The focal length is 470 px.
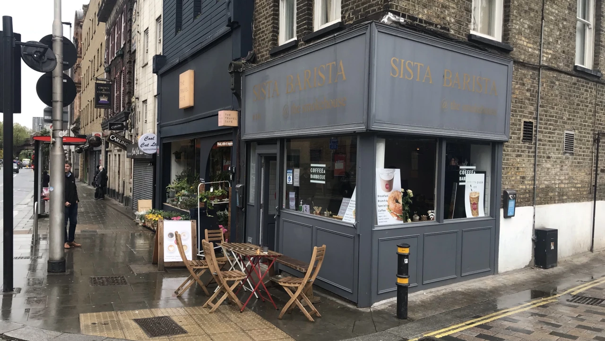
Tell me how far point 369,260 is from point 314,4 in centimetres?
466

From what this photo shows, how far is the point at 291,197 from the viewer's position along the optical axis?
8.68 metres

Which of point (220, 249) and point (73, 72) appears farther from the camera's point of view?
point (73, 72)

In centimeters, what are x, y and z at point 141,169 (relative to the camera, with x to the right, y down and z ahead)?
(-643, -5, 1877)

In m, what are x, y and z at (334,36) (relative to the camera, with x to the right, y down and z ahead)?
(0.48, -2.03, 7.16)

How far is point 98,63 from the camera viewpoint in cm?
3303

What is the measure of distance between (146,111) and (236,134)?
10.2m

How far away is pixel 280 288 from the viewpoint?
7.84 meters

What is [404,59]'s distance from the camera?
22.6 ft

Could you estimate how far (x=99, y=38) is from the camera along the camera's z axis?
108 feet

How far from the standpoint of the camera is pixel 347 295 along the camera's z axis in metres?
7.04

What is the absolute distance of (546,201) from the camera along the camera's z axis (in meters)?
9.95

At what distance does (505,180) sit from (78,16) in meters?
48.8

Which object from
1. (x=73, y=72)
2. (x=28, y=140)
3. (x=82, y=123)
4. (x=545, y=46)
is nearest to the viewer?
(x=545, y=46)

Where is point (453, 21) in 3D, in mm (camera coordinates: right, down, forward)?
(2506, -2467, 7824)

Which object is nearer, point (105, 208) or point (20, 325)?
point (20, 325)

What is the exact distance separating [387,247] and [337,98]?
7.73 ft

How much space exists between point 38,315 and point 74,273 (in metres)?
2.44

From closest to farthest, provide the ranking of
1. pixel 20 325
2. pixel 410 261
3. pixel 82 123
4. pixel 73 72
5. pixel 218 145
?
pixel 20 325 < pixel 410 261 < pixel 218 145 < pixel 82 123 < pixel 73 72

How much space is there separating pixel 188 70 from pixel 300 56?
589 cm

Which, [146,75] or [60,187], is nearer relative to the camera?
[60,187]

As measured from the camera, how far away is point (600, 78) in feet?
36.0

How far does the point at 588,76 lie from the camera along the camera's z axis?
1069 cm
